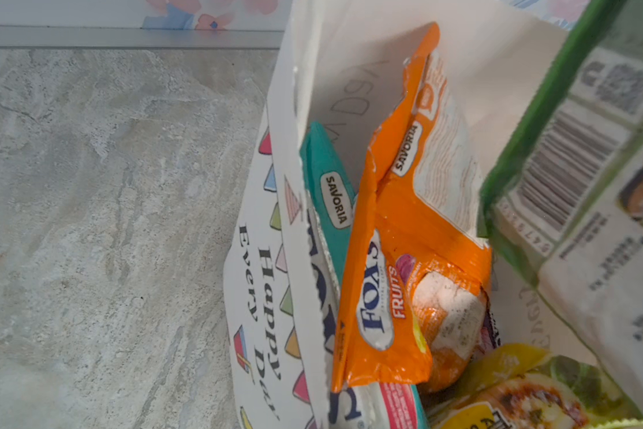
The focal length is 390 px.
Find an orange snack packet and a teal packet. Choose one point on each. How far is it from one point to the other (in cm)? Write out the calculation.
Orange snack packet: at (417, 259), depth: about 16.7 cm
Teal packet: at (378, 411), depth: about 13.5 cm
Offset in the image plane: about 5.1 cm
Depth offset = 16.7 - 13.5 = 3.2 cm
Straight-line distance = sqrt(offset in the image plane^2 + depth offset^2) = sqrt(5.1^2 + 3.2^2) = 6.0 cm
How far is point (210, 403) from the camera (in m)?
0.314
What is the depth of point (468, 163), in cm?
17.8
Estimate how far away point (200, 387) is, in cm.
31.6
